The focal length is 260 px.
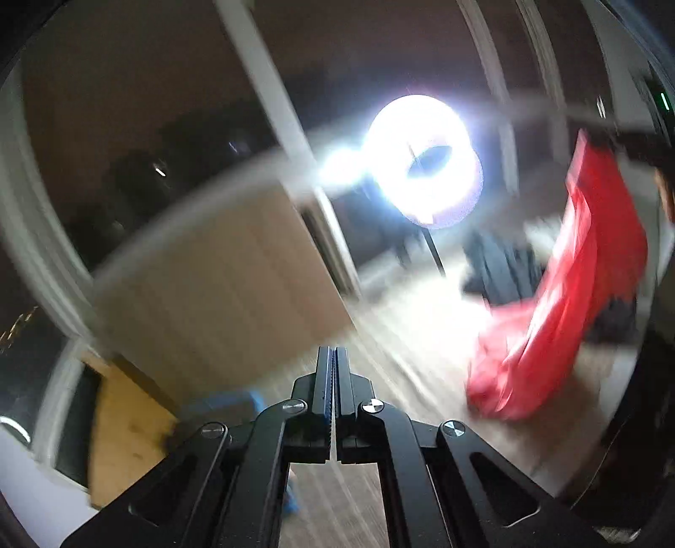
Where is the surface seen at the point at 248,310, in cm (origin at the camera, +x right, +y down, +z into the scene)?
(-17.5, 5.3, 50.0)

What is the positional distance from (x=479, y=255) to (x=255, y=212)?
20.65 inches

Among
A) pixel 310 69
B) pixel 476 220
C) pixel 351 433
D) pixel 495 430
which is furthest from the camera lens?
pixel 476 220

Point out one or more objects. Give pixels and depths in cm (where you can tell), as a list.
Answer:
- checked floor (401, 337): 55.8 cm
- red garment (565, 295)

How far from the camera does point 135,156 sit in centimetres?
34.4

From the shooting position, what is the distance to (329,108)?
1.599 ft

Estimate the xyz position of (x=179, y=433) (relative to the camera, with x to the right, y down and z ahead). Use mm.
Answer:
(-365, 350, 456)

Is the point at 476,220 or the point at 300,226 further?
the point at 476,220

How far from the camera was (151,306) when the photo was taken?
0.417 metres

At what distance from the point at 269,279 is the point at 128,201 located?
0.345m

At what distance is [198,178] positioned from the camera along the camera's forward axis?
0.426m

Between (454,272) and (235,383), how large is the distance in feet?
2.002

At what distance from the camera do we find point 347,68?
453 millimetres

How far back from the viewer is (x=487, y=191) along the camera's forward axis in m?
0.854

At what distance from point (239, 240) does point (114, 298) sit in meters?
0.300

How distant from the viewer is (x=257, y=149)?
1.469 feet

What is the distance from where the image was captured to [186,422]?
1.568ft

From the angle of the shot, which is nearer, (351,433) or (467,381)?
(351,433)
